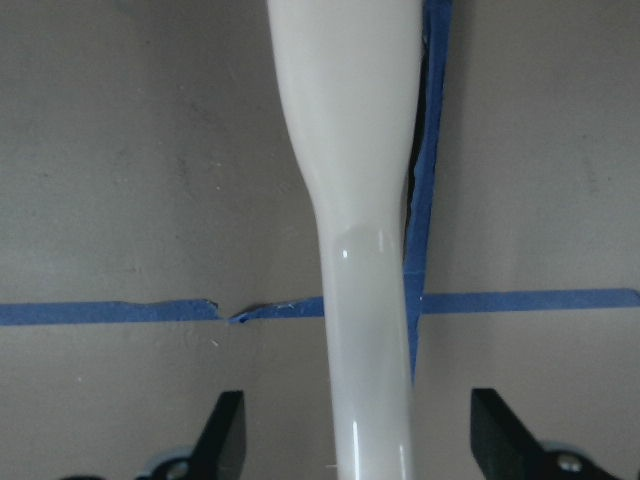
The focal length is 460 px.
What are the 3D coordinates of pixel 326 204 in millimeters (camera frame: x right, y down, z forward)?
(0, -9, 127)

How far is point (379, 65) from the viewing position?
0.377 ft

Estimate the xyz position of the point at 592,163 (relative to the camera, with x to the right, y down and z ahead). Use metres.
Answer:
(0.108, -0.030, 0.187)

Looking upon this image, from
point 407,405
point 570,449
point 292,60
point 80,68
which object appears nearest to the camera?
point 292,60

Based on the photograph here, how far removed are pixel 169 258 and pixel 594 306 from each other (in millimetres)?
189

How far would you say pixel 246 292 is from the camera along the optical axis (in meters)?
0.194

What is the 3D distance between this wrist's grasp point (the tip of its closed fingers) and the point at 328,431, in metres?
0.074

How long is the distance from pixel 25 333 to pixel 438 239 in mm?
177

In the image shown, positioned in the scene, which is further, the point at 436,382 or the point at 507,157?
the point at 436,382

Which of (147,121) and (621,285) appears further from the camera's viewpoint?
(621,285)

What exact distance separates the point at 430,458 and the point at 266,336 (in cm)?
11.0

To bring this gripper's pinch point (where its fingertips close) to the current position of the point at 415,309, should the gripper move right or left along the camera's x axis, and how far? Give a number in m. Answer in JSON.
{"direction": "right", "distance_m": 0.029}

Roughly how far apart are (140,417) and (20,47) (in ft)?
0.519

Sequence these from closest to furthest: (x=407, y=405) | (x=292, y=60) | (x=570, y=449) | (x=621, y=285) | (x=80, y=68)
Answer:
(x=292, y=60) < (x=407, y=405) < (x=80, y=68) < (x=621, y=285) < (x=570, y=449)

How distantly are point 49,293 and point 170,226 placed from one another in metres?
0.058

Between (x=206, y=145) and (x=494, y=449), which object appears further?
(x=206, y=145)

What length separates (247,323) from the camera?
0.654 ft

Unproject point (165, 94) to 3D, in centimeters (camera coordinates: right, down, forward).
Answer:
(-5.7, -5.1, 16.4)

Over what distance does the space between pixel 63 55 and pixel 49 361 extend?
126 mm

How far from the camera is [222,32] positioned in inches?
6.25

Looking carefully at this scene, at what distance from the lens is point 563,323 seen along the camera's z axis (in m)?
0.214

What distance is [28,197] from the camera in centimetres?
17.2

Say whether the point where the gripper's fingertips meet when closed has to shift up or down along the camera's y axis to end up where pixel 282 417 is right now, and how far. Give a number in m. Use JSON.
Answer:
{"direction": "down", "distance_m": 0.025}

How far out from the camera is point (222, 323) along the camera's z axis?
0.650 ft

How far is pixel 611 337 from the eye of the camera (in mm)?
219

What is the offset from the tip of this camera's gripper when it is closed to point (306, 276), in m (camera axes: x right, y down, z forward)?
(-0.019, -0.043, 0.034)

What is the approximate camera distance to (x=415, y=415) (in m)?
0.225
